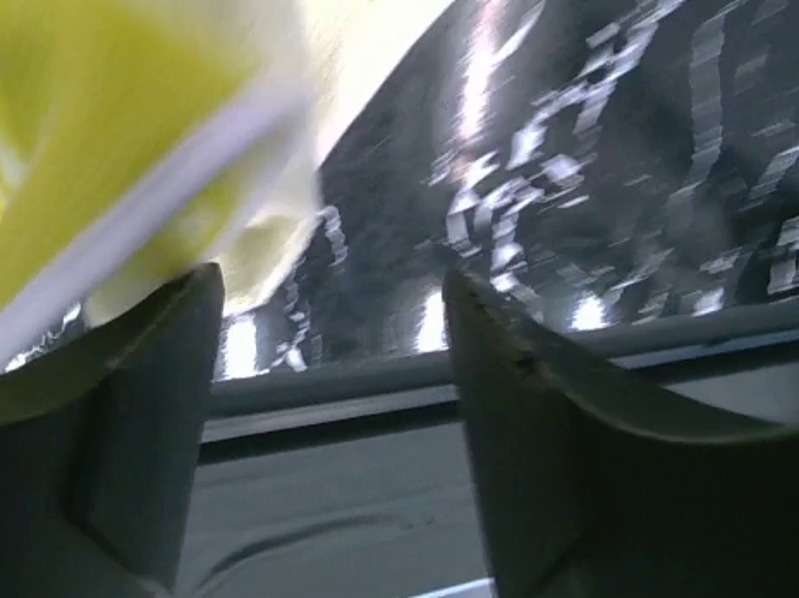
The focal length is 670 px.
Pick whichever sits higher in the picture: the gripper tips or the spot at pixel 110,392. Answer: the gripper tips
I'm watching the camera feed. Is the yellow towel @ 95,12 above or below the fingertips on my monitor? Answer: above
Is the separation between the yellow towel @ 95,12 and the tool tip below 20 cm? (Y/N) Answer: Y
